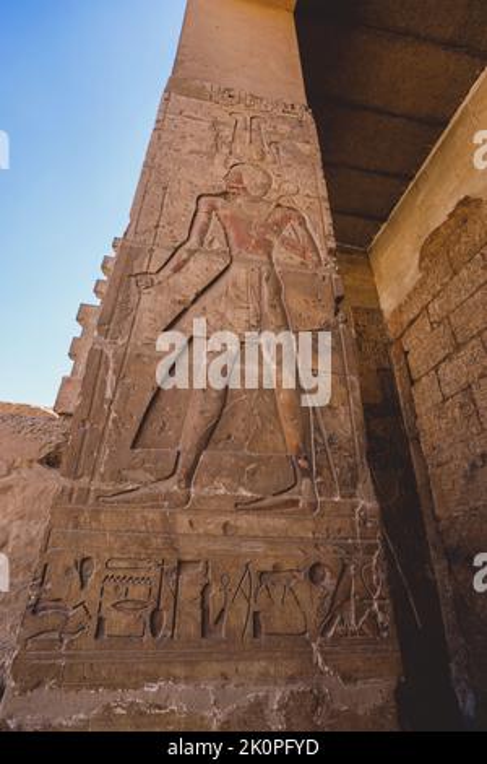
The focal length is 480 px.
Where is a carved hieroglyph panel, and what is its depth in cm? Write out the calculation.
Location: (205, 600)
Opposite edges: (30, 607), (383, 594)
Span in pixels = sqrt((383 - 30)**2 + (607 - 594)**2) = 353 px
Actual span ~ 120.0 cm
Distance = focal length * actual span / span in pixels = 480 * 120.0 / 353 = 163.2 cm
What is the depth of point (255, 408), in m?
2.045
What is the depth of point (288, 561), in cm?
173.7
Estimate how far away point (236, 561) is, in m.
1.708
